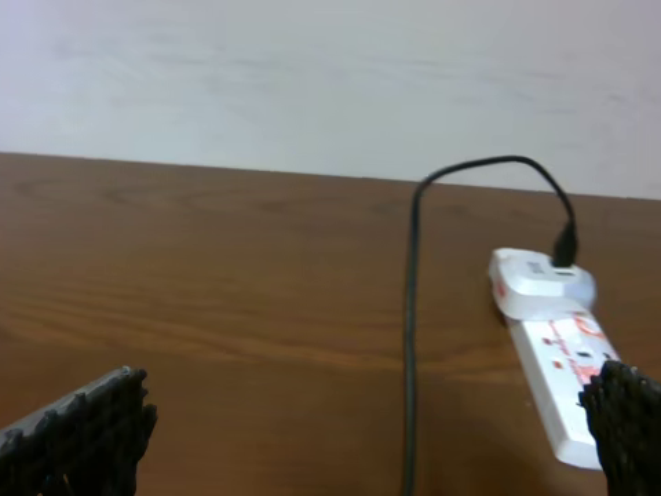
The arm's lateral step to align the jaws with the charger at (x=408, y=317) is 4.0cm to the right.
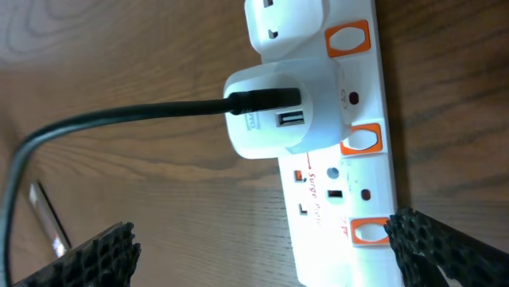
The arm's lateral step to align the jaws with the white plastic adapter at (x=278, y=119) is 1.3cm to the right.
